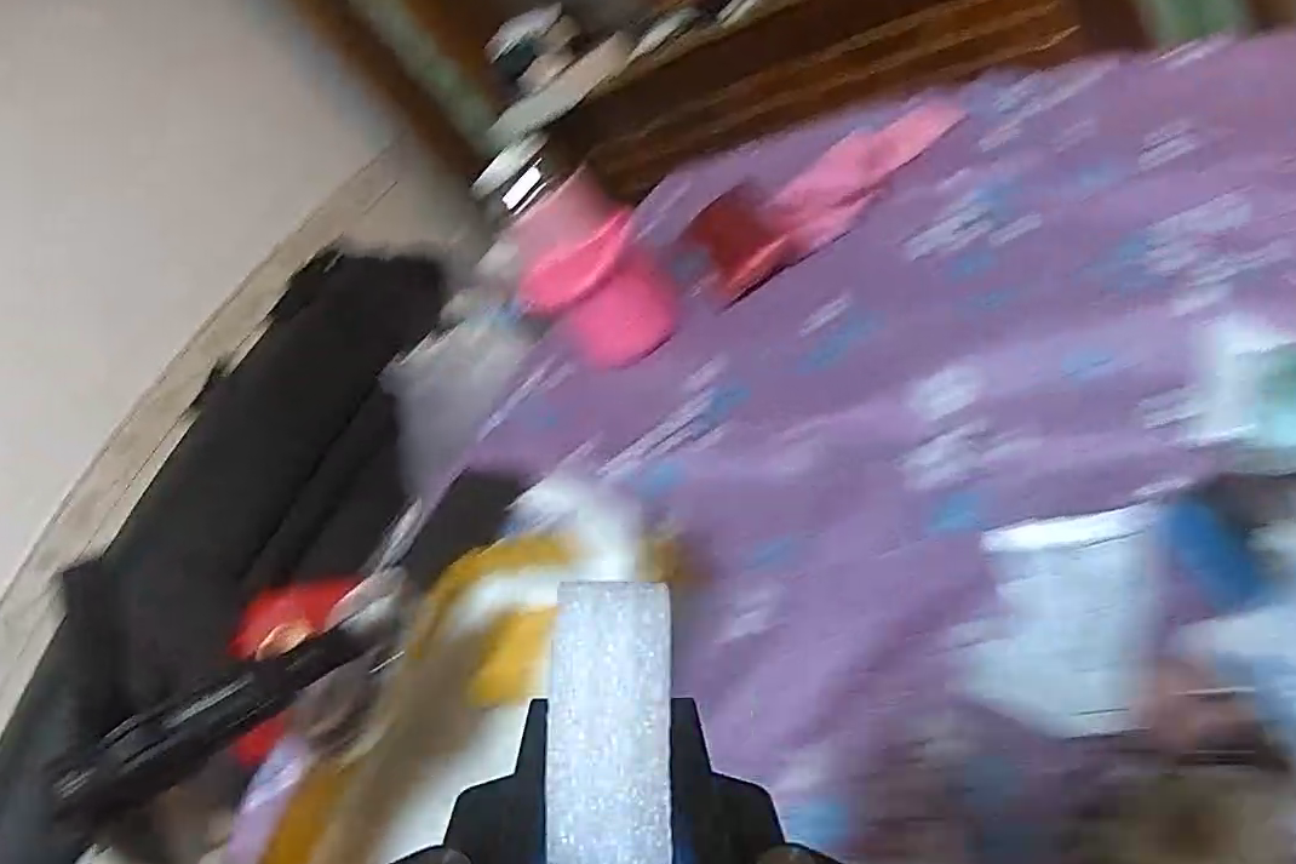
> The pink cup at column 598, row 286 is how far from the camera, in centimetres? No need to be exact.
53 cm
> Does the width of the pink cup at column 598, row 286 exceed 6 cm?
yes
